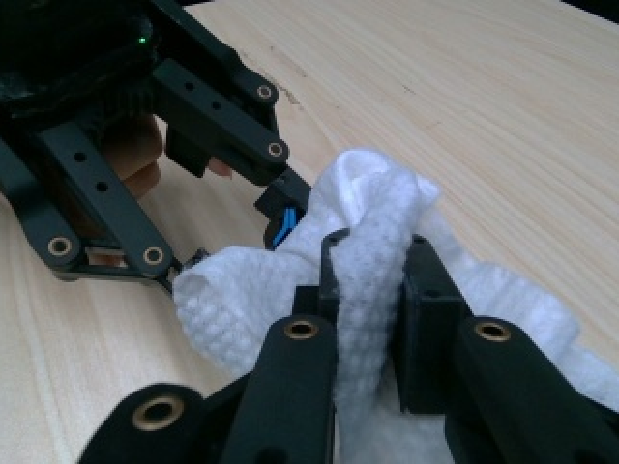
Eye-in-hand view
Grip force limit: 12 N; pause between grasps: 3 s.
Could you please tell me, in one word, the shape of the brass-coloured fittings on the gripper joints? Round
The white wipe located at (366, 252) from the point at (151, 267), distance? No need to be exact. The real-world distance between the white wipe located at (366, 252) and the point at (151, 267) is approximately 0.07m.
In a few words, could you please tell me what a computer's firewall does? Filters network traffic
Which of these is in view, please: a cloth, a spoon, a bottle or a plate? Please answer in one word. Cloth
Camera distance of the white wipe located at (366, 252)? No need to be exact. The camera's distance to the white wipe located at (366, 252) comes out to 0.08m.
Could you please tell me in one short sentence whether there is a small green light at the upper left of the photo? Yes, there is a small green light at the upper left.
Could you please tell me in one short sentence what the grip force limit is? The grip force limit is 12 N.
